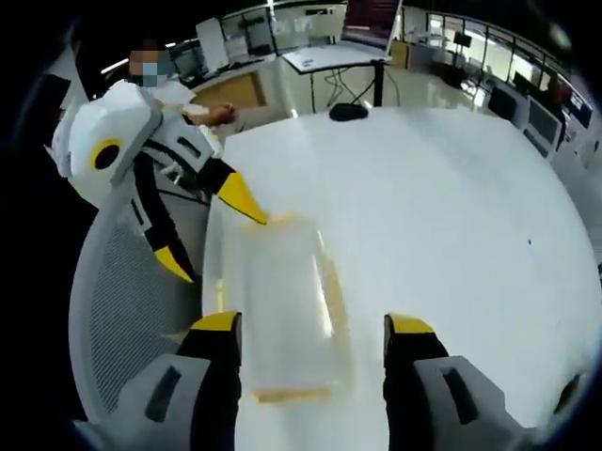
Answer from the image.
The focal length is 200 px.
Question: am i right that the point at <353, 294> is further from camera than the point at <384, 123>
Options: No | Yes
Answer: No

Question: Could you estimate how far the container at <282, 305> is from the camera?
Options: 440 mm | 231 mm
Answer: 231 mm

Question: For this image, determine the depth of the point at <165, 273>.
Options: 573 mm | 227 mm | 360 mm | 142 mm
Answer: 227 mm

Question: For this image, determine the depth of the point at <467, 178>.
Options: 181 mm | 297 mm
Answer: 297 mm

